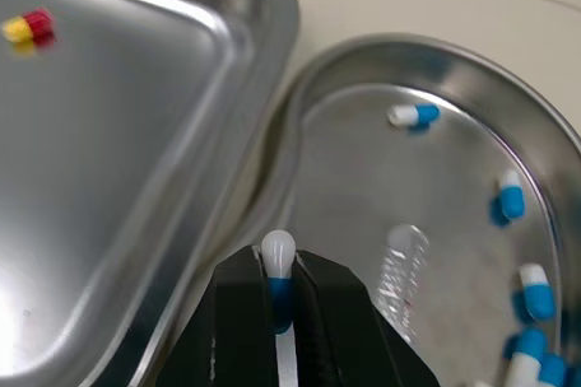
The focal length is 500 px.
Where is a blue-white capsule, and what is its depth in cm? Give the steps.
Position in the image: (538, 294)
Edges: (532, 264), (543, 320)
Apparent size = √((543 − 532)² + (320 − 264)²) = 57 px
Physical size ≈ 1.9 cm
Distance from the camera = focal length × physical size / apparent size = 500 × 1.9 / 57 = 16.7 cm
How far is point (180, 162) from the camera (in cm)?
17.1
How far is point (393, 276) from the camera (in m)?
0.160
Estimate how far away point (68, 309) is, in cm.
14.4
